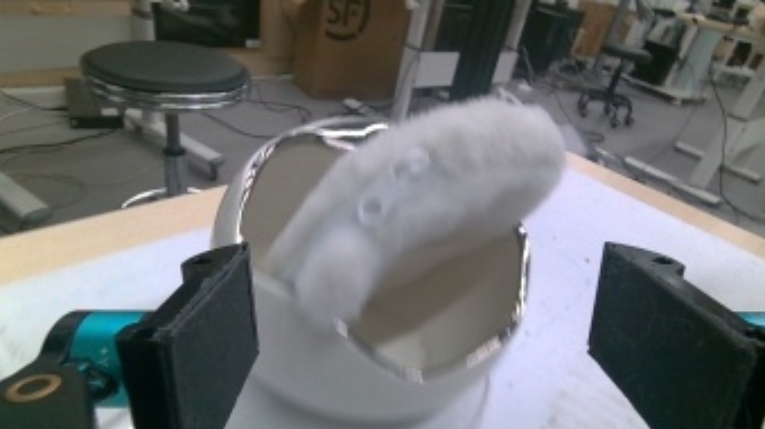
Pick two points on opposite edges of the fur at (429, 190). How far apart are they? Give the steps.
True span ≈ 10.7 cm
Endpoints: (276, 277), (551, 122)
Span in the image = √((551 − 276)² + (277 − 122)²) = 316 px
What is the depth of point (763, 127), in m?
2.522
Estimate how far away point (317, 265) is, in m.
0.140
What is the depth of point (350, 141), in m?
0.202
